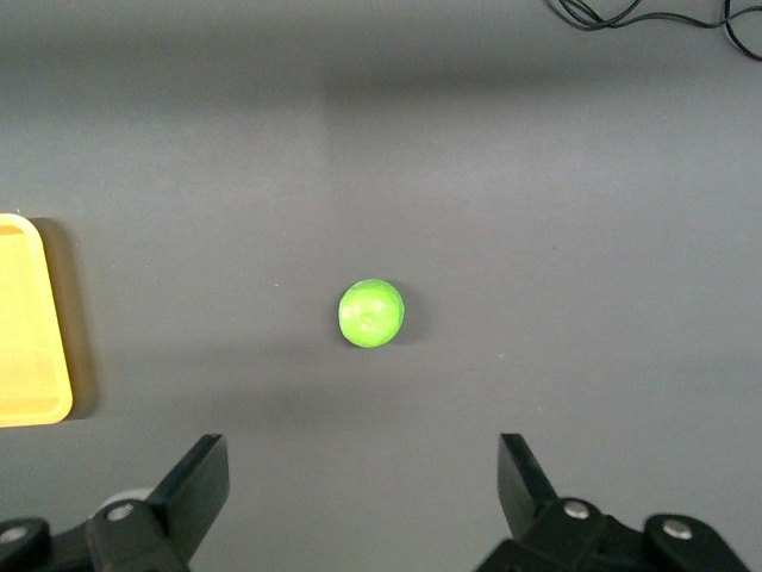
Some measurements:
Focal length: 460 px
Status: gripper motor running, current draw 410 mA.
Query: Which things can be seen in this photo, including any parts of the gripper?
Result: Green round object, yellow tray, black cable, black gripper fingers
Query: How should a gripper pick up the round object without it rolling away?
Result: Center the fingers on either side of it and close them slowly and evenly.
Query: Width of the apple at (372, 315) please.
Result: 7.5 cm
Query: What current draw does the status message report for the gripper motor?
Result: The reported current draw is 410 mA.
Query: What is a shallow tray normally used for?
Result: Holding or carrying items
